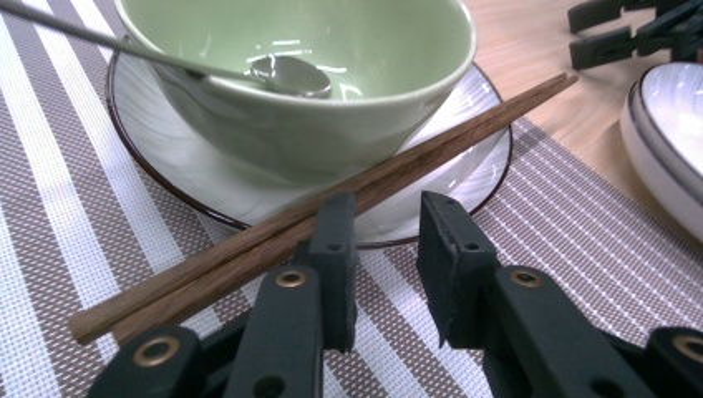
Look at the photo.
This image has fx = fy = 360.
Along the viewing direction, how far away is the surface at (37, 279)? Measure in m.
0.121 m

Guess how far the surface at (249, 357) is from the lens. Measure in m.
0.051 m

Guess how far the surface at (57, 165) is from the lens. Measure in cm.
14.8 cm

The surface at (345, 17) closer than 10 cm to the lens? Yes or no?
no

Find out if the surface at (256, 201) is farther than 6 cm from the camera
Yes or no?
yes

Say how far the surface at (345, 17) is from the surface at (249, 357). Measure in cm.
17.3 cm

